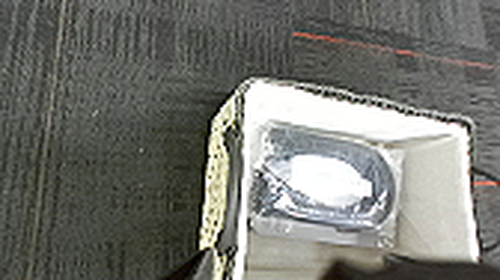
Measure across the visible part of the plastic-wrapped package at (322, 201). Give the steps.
Physical span ≈ 17.9 cm
Opposite edges: (318, 240), (331, 134)
Apparent span = sqrt((331 - 318)^2 + (240 - 134)^2) = 107 px
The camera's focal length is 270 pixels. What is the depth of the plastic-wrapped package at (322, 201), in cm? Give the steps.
Distance from the camera = focal length * physical span / apparent span = 270 * 17.9 / 107 = 45.2 cm
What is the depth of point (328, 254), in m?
0.486
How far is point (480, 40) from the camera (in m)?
0.765
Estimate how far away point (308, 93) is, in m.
0.346
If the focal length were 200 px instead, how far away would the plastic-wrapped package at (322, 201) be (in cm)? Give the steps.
Distance from the camera = focal length * physical span / apparent span = 200 * 17.9 / 107 = 33.5 cm
